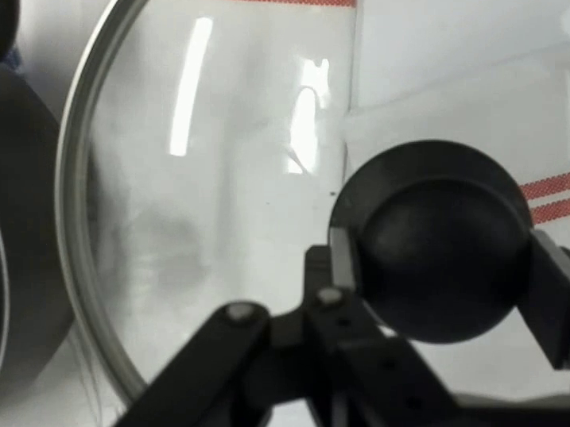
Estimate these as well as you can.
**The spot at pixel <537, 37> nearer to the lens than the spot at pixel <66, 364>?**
Yes

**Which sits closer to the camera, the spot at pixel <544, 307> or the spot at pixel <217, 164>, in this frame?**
spot at pixel <544, 307>

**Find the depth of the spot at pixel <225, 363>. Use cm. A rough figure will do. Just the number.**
10

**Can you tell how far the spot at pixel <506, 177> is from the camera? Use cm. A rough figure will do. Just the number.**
17

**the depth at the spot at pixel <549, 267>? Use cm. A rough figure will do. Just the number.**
14

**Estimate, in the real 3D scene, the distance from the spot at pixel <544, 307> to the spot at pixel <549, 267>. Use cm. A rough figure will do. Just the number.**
1

